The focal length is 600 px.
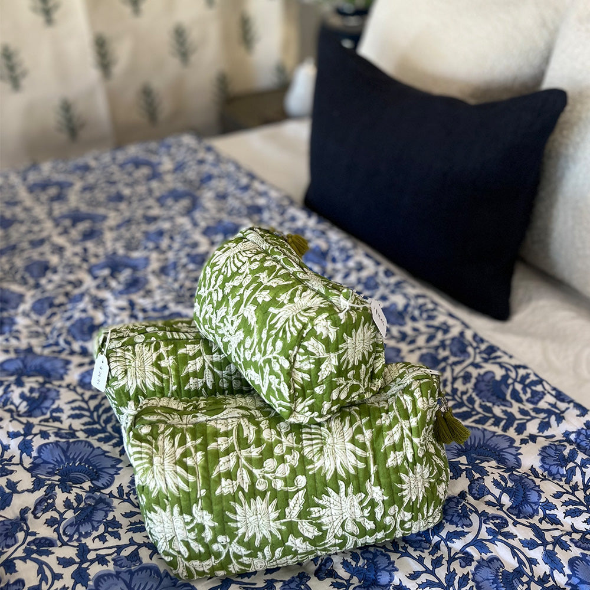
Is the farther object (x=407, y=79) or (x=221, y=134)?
(x=221, y=134)

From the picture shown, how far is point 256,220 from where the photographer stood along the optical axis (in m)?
1.27

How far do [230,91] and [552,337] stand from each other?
1.74 metres

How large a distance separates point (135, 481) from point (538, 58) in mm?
974

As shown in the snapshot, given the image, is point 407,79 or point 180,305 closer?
point 180,305

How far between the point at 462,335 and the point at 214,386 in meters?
0.42

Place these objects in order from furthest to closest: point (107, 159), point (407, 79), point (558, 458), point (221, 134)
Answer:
point (221, 134) > point (107, 159) > point (407, 79) > point (558, 458)

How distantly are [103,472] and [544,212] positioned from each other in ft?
2.63

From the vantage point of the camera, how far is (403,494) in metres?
0.61

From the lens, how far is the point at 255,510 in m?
0.59

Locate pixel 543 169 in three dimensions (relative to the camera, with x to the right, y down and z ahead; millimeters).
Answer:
(414, -209, 1006)

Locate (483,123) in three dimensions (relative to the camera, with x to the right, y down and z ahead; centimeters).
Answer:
(30, -27, 95)

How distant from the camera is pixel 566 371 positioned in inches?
35.9

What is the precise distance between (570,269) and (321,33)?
672mm

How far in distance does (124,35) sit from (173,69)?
0.69 feet

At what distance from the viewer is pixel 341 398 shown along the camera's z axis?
2.01 ft

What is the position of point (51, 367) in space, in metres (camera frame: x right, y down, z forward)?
(-0.37, 0.11, 0.92)

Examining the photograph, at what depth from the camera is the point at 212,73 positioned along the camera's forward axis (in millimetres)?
2240

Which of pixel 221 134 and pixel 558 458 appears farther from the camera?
pixel 221 134

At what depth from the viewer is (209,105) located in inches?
91.3

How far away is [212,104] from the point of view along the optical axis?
7.61 feet

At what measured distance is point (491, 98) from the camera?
115 centimetres

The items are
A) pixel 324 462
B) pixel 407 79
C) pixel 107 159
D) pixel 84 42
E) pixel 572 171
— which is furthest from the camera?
pixel 84 42
